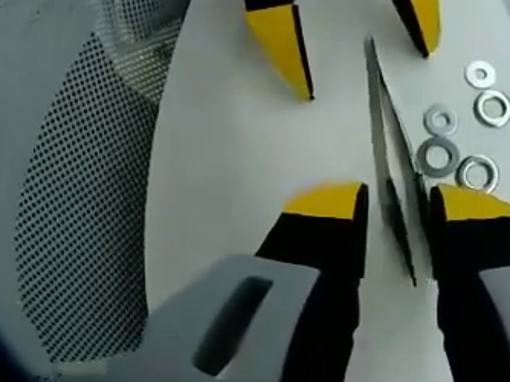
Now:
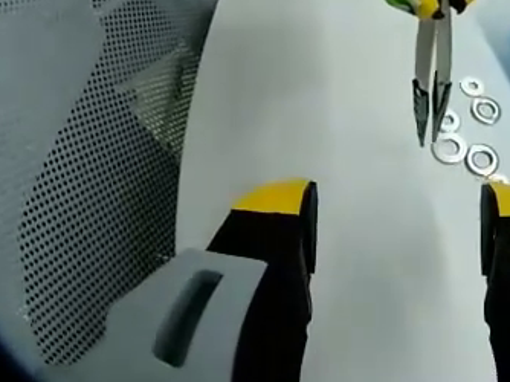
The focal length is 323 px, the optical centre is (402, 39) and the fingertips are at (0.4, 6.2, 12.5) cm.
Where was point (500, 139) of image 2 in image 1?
[504, 146]
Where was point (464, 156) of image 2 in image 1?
[456, 169]
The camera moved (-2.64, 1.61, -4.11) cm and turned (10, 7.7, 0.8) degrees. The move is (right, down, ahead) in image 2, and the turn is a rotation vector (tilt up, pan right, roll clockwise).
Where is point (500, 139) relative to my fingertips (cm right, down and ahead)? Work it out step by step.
In image 1: (504, 146)
Lens distortion: noticeable, but triangulation still works here
Corrected for the turn = (504, 146) rotated by (-10, -7.7, -0.8) degrees = (466, 207)
Parallax in y = 207 - 139 = 68 px
Pixels from centre = 207 - 39 = 168 px
Depth = (focal length * move down - pixels from centre * move ahead) / parallax = (323 * 1.61 - 168 * (-4.11)) / 68 = (520.03 - (-690.48)) / 68 = 1210.51 / 68 = 17.8 cm
Right of the camera: about 5.8 cm
Down from the camera: about 5.9 cm
Offset = (right, down, depth) - fingertips = (5.8, 5.9, 17.8) - (0.4, 6.2, 12.5) = (5.4, -0.3, 5.3) cm
Would the fingertips close on that exact spot? no
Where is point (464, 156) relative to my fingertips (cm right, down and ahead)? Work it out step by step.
In image 1: (456, 169)
Lens distortion: small
Corrected for the turn = (456, 169) rotated by (-10, -7.7, -0.8) degrees = (417, 237)
Parallax in y = 237 - 156 = 81 px
Pixels from centre = 237 - 39 = 198 px
Depth = (focal length * move down - pixels from centre * move ahead) / parallax = (323 * 1.61 - 198 * (-4.11)) / 81 = (520.03 - (-813.78)) / 81 = 1333.81 / 81 = 16.5 cm
Right of the camera: about 3.4 cm
Down from the camera: about 6.3 cm
Offset = (right, down, depth) - fingertips = (3.4, 6.3, 16.5) - (0.4, 6.2, 12.5) = (3.0, 0.1, 4.0) cm
Would the fingertips close on that exact spot? no
